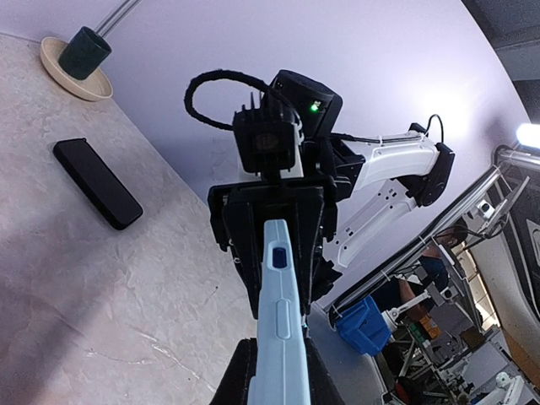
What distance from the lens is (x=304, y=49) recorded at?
653 mm

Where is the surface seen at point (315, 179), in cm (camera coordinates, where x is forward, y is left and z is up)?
(23.0, -3.4, 1.8)

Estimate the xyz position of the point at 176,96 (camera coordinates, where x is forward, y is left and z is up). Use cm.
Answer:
(67.8, 23.2, 26.1)

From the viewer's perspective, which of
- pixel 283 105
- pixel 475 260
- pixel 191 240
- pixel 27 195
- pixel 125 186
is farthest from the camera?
pixel 475 260

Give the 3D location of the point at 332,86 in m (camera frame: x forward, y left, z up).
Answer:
(0.678, -0.150, 0.283)

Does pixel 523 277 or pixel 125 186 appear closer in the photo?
pixel 125 186

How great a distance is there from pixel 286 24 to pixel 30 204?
655mm

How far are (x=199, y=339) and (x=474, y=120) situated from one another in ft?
2.84

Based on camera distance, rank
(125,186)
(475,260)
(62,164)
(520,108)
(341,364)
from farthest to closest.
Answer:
(475,260), (520,108), (341,364), (125,186), (62,164)

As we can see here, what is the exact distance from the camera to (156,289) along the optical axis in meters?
0.33

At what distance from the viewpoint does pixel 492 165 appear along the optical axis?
0.73 metres

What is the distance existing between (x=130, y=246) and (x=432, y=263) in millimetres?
801

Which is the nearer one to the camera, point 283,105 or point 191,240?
point 283,105

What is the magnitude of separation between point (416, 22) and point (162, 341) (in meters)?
0.88

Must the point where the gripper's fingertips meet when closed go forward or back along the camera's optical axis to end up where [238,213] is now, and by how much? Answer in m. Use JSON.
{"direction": "forward", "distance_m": 0.115}

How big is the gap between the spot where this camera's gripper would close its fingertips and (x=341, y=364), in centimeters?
65.2

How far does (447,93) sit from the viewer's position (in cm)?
67.9

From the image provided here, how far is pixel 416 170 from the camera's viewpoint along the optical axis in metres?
0.44

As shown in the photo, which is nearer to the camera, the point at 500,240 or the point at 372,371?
the point at 372,371

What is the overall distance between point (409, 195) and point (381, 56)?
1.241ft

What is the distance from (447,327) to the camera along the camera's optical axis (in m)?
3.21

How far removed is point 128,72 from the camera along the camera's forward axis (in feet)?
2.16

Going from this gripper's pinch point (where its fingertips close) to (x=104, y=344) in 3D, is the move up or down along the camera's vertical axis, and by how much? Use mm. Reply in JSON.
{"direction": "down", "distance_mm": 74}

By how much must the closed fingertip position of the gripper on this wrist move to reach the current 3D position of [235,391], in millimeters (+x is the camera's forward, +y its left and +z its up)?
(-31, 10, 4)

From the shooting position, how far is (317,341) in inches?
24.40

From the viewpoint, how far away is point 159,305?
0.32 metres

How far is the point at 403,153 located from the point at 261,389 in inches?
15.72
